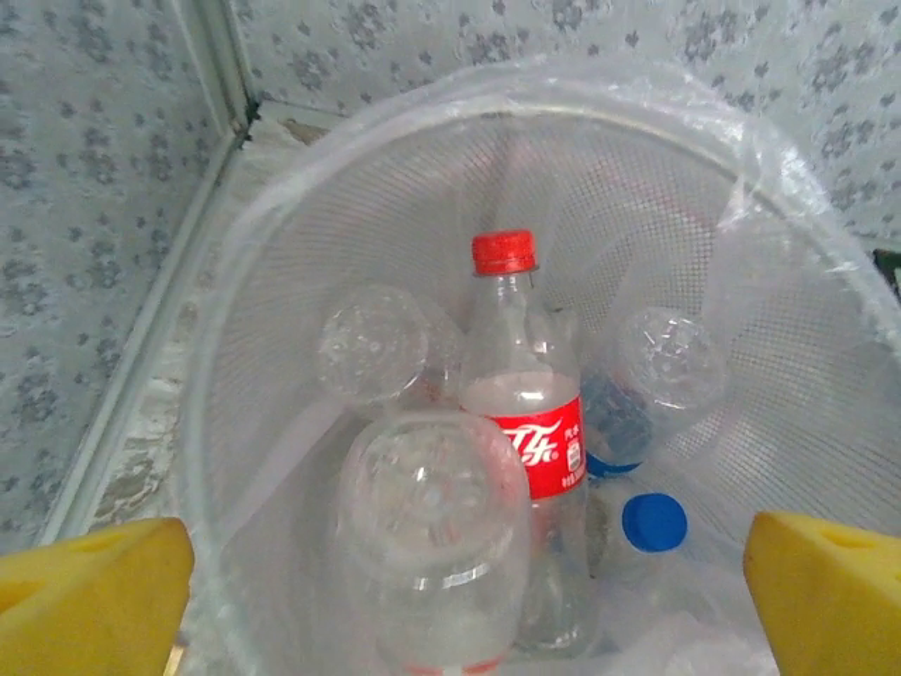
<question>Scanning the image column by column from left to right, which do you reach first, the red cap at 504,252 or the blue cap at 655,521?</question>
<answer>The red cap</answer>
<question>Looking from the camera, where would a wedge on the blue cap at 655,521 stop it from drifting sideways into the red cap at 504,252, right or left?</question>
<answer>Left</answer>
